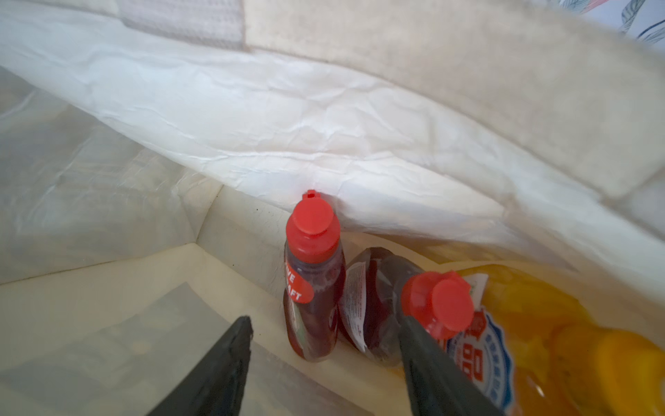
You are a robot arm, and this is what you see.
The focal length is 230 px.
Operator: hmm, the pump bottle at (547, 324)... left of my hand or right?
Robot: Right.
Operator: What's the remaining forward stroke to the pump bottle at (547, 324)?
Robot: Estimated 1.3 cm.
